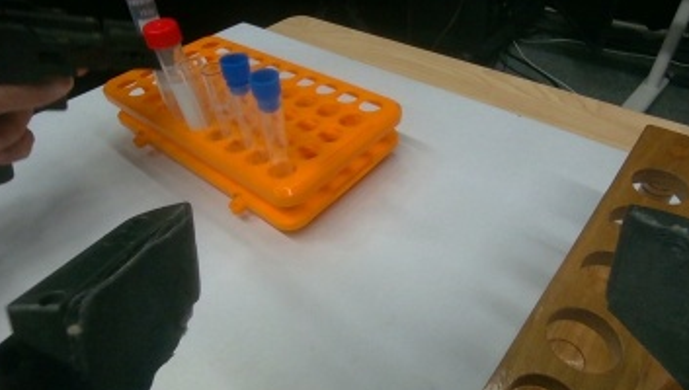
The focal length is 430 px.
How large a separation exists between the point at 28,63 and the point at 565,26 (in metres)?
2.059

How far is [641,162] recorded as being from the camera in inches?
7.42

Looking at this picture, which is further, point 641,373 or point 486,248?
point 486,248

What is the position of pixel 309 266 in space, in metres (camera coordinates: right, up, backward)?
(-0.022, -0.046, -0.272)

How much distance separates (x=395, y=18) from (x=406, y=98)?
4.136 ft

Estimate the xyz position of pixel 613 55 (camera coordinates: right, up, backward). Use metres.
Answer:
(1.083, 0.561, -1.660)

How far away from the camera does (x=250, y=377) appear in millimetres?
224

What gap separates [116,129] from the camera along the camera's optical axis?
16.28 inches

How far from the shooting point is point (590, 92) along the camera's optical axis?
149.6cm

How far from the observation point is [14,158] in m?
0.271

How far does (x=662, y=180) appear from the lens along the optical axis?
0.182 meters

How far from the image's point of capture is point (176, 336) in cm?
8.0

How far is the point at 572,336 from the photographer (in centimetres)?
13.8

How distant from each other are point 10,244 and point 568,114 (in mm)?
477

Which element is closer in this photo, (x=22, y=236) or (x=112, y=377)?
(x=112, y=377)

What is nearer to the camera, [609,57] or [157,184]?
[157,184]

